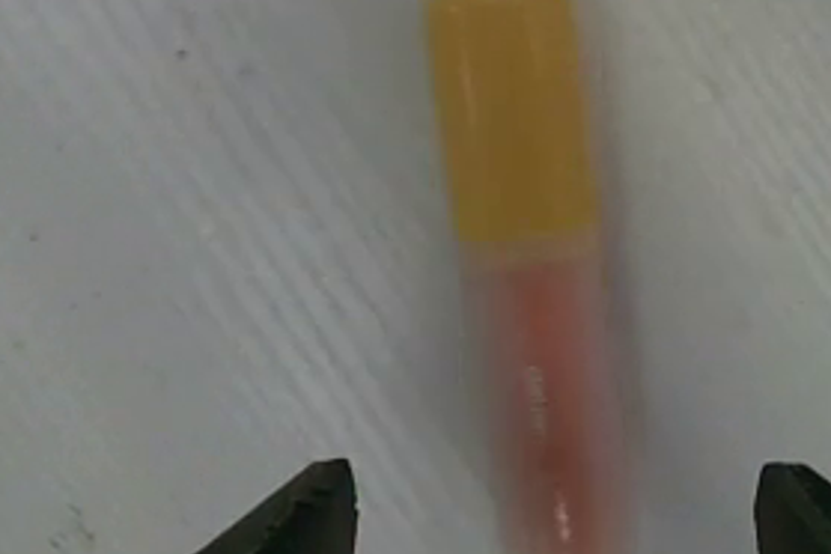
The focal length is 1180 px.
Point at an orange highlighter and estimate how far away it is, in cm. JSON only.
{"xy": [504, 43], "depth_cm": 18.3}
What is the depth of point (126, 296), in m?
0.207
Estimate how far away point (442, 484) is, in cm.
21.4
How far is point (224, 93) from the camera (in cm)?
20.0
